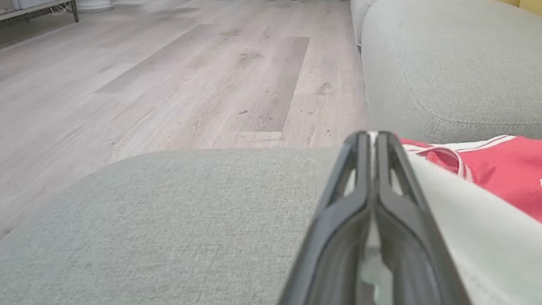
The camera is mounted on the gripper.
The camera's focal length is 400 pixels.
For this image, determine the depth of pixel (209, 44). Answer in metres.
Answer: 2.158 m
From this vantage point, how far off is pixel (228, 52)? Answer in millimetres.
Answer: 2010 mm
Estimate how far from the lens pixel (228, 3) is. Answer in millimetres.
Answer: 3244 mm
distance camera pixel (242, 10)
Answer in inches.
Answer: 117.6 in
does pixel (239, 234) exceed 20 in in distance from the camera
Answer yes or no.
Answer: no
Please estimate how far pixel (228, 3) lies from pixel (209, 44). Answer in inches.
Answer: 49.2 in
